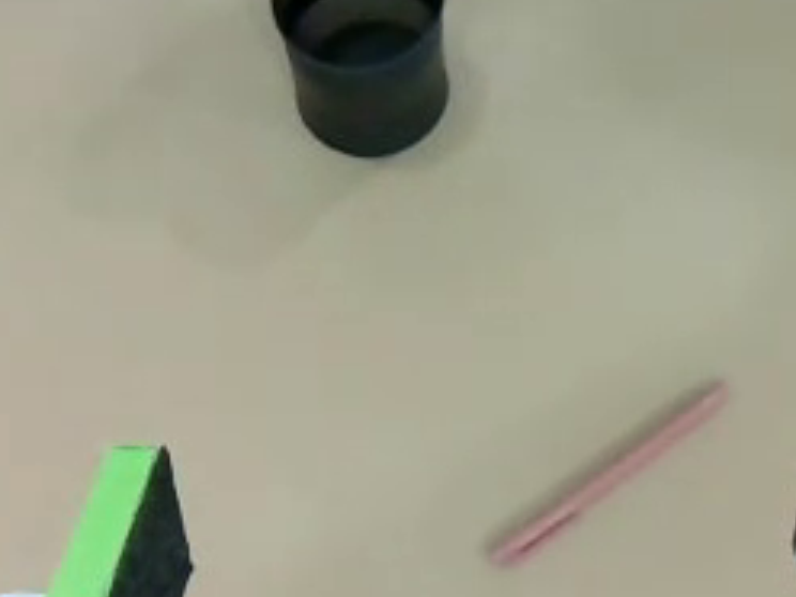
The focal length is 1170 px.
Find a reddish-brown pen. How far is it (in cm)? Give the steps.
Location: (608, 470)
Edges: (495, 559), (725, 385)
Span in the image = sqrt((725 - 495)^2 + (559 - 385)^2) = 288 px
Physical span: about 13.9 cm
Distance from the camera = focal length * physical span / span in the image = 1170 * 13.9 / 288 = 56.5 cm
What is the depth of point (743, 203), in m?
0.597
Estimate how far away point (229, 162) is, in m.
0.607
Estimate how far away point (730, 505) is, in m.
0.532
